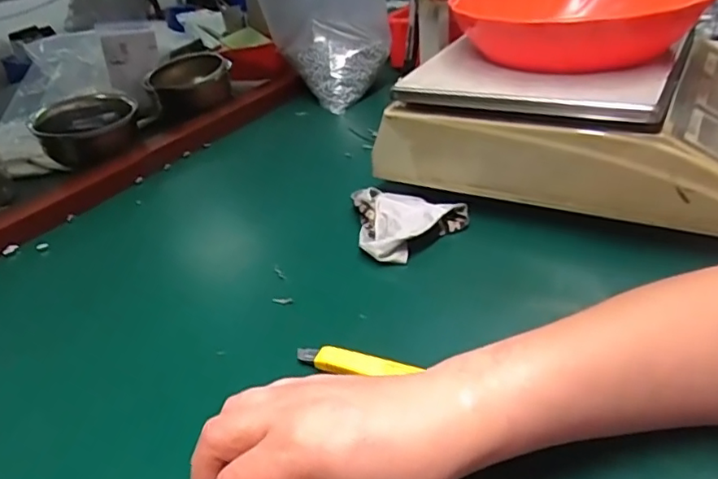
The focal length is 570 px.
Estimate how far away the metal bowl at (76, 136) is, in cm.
71.1
